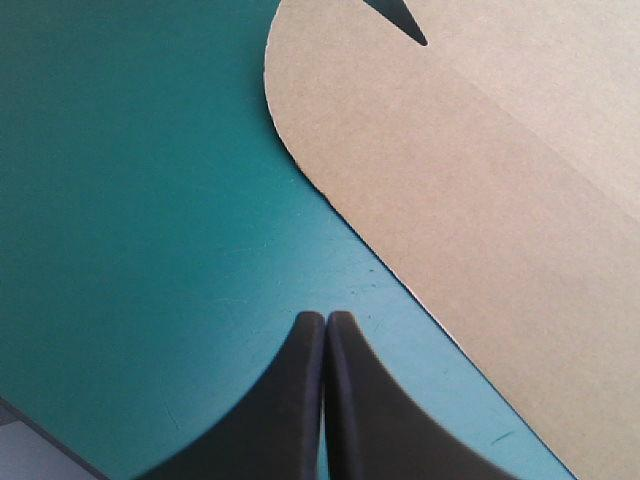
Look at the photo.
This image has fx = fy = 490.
Operator: the camera and the spot at pixel <22, 335> more than 55 cm apart? Yes or no?
Robot: no
Operator: Depth estimate for the spot at pixel <286, 135>, please.
Robot: 29.5 cm
Operator: Depth of the spot at pixel <622, 320> from the viewer?
Robot: 24.7 cm
Operator: does the spot at pixel <122, 223> exceed 10 cm in distance from the camera
Yes or no?
Robot: yes
Operator: How far is the spot at pixel <286, 135> away from the spot at pixel <622, 320>?
Robot: 20.3 cm
